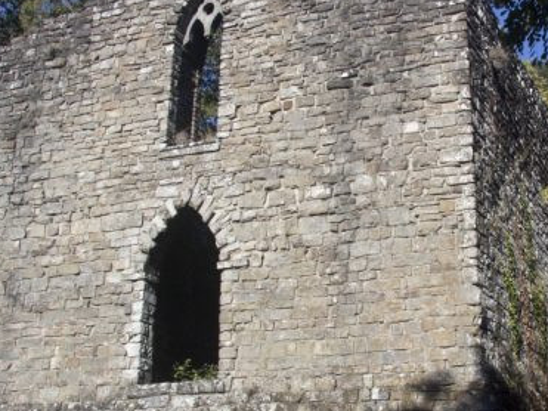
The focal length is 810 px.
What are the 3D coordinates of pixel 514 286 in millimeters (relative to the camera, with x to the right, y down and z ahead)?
(2982, 996, 9761)

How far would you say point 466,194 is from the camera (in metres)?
8.99

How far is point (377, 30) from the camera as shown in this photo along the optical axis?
10.2m

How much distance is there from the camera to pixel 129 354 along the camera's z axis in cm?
1012

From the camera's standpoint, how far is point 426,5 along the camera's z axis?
1004 cm

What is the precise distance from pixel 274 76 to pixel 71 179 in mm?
3113

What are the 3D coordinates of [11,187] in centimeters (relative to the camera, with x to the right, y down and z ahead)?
(-357, -24, 1183)

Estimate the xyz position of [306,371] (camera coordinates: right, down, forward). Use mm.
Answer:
(363, 1854, 9021)

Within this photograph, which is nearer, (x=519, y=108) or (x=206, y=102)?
(x=519, y=108)

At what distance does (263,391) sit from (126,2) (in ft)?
19.9

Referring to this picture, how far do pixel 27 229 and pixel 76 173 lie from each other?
990 millimetres

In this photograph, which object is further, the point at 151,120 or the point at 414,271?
the point at 151,120

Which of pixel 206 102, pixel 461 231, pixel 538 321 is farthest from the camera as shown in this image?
pixel 206 102

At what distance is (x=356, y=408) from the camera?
8.61 m

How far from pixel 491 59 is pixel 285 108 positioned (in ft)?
9.26

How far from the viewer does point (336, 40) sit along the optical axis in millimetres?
10398

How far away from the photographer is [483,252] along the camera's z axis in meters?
8.88

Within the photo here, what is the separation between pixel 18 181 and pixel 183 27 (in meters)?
3.11

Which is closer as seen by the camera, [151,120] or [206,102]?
[151,120]

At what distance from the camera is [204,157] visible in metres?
10.7

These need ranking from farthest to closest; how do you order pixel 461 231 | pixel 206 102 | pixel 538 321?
pixel 206 102, pixel 538 321, pixel 461 231

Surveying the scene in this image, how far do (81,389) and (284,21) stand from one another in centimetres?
530

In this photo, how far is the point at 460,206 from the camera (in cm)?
897
